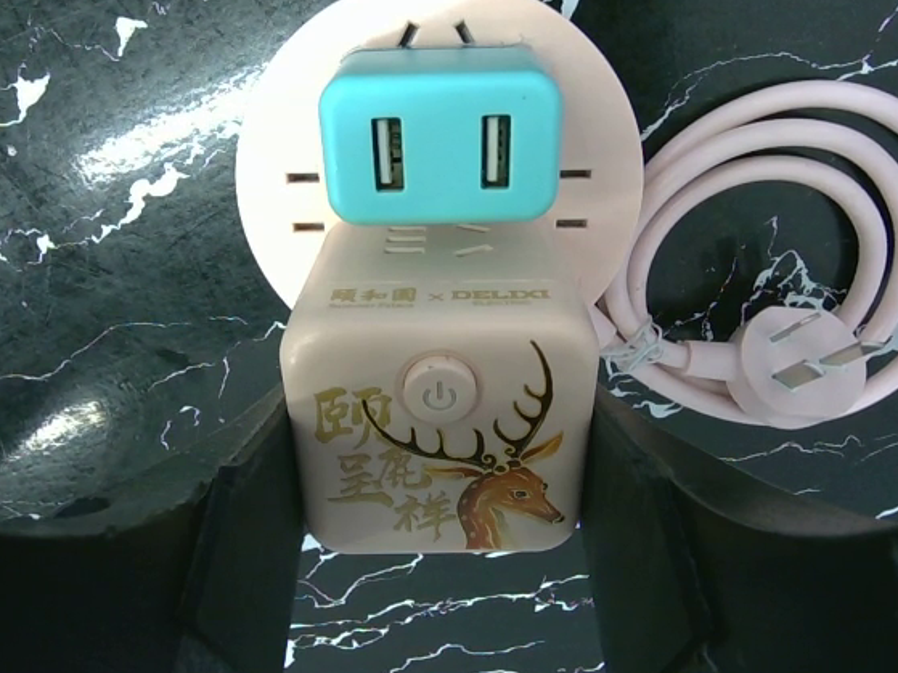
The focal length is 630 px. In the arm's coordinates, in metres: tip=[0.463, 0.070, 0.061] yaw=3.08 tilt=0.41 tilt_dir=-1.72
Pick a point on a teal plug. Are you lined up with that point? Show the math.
Teal plug: pixel (437, 138)
Spot straight below the gripper: (442, 387)
Offset right in the picture ≈ 0.000 m
Offset up in the picture ≈ 0.062 m
Picture right, in the arm's axes = (cos(yaw), sin(yaw)) = (cos(3.08), sin(3.08)) = (-0.998, 0.062)
Picture up, in the arm's axes = (-sin(yaw), cos(yaw)) = (-0.062, -0.998)
Move = offset right × picture right + offset up × picture up = 0.000 × (-0.998, 0.062) + 0.062 × (-0.062, -0.998) = (-0.004, -0.062) m
New position = tip + move = (0.463, 0.070) + (-0.004, -0.062) = (0.459, 0.008) m
Length of the move = √((-0.004)² + (-0.062)²) = 0.062 m
Lined up (within 0.02 m)? 0.062 ≥ 0.02, so no
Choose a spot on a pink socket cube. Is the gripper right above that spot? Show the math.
Pink socket cube: pixel (440, 444)
Spot straight below the gripper: (442, 387)
Offset right in the picture ≈ -0.001 m
Offset up in the picture ≈ 0.011 m, after correcting for the viewing angle (in raw pixels, the point is below the landing spot)
Picture right, in the arm's axes = (cos(yaw), sin(yaw)) = (cos(3.08), sin(3.08)) = (-0.998, 0.062)
Picture up, in the arm's axes = (-sin(yaw), cos(yaw)) = (-0.062, -0.998)
Move = offset right × picture right + offset up × picture up = -0.001 × (-0.998, 0.062) + 0.011 × (-0.062, -0.998) = (0.000, -0.011) m
New position = tip + move = (0.463, 0.070) + (0.000, -0.011) = (0.463, 0.059) m
Length of the move = √(0.000² + (-0.011)²) = 0.011 m
Lined up (within 0.02 m)? 0.011 < 0.02, so yes
